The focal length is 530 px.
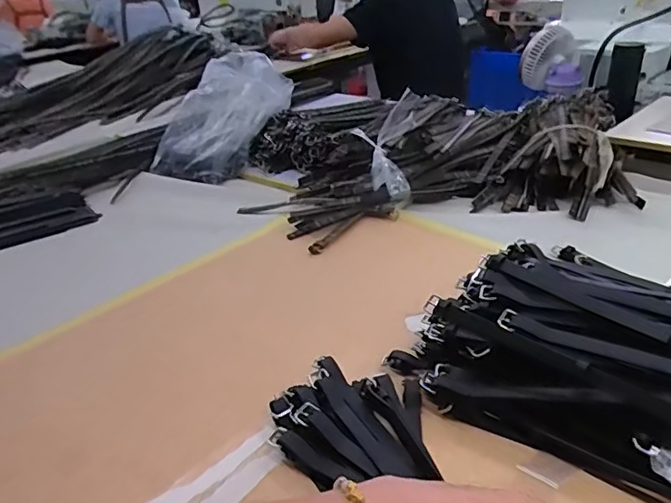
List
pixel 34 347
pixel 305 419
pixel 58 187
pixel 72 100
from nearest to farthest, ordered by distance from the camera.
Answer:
pixel 305 419 < pixel 34 347 < pixel 58 187 < pixel 72 100

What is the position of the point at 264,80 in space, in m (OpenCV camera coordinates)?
(-0.178, -0.430, 1.328)

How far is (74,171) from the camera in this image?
1187mm

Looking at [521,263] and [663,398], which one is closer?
[663,398]

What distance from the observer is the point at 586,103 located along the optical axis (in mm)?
1187

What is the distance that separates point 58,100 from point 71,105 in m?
0.059

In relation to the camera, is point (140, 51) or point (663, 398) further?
point (140, 51)

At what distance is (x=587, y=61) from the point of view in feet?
5.106

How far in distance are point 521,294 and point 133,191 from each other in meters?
0.981

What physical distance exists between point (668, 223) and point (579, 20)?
1.089m

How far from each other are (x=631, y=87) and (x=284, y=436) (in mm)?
1245

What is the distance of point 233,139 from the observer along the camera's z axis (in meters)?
1.289

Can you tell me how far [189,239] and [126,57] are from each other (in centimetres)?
143.7

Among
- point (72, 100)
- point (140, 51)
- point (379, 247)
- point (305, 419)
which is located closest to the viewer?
point (305, 419)

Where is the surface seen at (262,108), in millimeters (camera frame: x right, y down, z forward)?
(-182, -359, 1326)

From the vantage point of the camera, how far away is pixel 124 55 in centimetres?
239.8

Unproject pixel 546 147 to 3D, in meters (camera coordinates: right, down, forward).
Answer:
(0.404, -0.200, 1.010)

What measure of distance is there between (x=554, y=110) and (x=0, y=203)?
3.835 feet

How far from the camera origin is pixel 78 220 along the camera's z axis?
1.023 meters

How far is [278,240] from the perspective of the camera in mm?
914

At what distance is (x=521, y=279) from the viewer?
57.2 cm

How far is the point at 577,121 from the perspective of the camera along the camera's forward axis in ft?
3.681

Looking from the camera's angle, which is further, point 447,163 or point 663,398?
point 447,163
